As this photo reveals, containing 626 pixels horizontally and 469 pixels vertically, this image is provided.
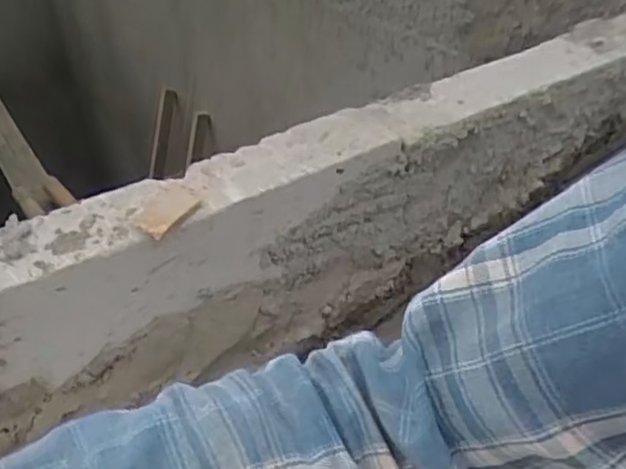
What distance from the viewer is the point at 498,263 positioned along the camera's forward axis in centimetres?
23.9

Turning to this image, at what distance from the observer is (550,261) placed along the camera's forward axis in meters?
0.225

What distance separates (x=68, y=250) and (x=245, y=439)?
1.419ft

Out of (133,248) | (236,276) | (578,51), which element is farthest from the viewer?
(578,51)

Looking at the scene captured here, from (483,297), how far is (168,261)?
1.501 ft

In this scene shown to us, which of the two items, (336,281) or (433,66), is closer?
(336,281)

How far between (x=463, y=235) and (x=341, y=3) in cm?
117.9

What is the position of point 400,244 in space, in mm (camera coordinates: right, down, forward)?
(109, 12, 834)

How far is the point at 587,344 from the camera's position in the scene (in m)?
0.206

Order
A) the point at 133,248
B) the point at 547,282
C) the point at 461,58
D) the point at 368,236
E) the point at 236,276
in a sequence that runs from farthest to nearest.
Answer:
1. the point at 461,58
2. the point at 368,236
3. the point at 236,276
4. the point at 133,248
5. the point at 547,282

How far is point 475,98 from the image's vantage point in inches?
33.81

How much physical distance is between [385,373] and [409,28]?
1.426 m

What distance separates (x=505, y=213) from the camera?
900 mm

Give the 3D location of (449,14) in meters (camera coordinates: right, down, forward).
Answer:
(0.297, -0.480, 1.473)

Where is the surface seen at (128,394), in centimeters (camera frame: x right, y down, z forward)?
(-19.3, 16.7, 68.4)

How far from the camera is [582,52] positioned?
0.943m

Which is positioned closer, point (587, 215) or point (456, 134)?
point (587, 215)

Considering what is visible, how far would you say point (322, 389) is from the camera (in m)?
0.257

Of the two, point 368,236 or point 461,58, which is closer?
point 368,236

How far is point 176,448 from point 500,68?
2.611ft

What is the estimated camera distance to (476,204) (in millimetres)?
879

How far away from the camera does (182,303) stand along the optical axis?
68.6 centimetres

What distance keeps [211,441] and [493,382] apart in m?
0.099
